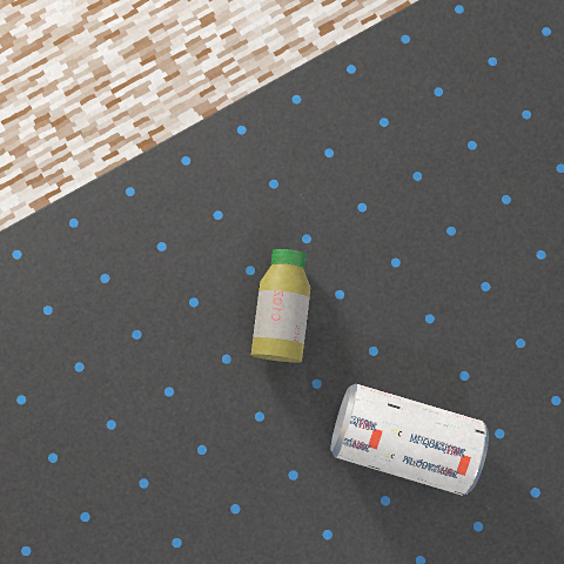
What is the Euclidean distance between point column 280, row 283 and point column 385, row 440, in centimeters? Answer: 16.2
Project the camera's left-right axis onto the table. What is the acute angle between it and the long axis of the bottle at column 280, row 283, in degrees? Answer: 83
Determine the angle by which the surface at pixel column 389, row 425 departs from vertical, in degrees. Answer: 83
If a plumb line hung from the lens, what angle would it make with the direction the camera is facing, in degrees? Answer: 10
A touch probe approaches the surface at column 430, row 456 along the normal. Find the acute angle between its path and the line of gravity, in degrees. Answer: 20
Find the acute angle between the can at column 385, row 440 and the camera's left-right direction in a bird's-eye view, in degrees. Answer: 16
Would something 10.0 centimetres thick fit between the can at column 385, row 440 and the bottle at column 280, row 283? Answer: Nope
